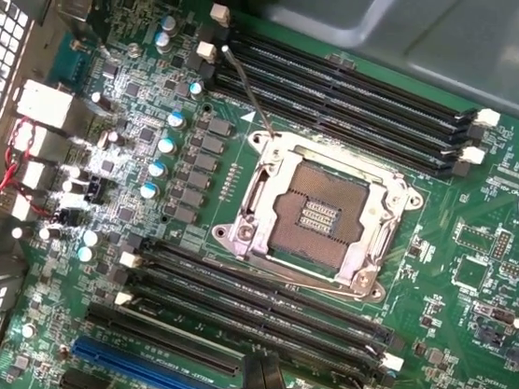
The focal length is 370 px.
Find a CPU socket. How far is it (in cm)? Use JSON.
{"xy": [323, 209], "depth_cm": 20.5}
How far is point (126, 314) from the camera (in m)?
0.21
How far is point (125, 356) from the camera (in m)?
0.21
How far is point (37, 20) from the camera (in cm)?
17.3
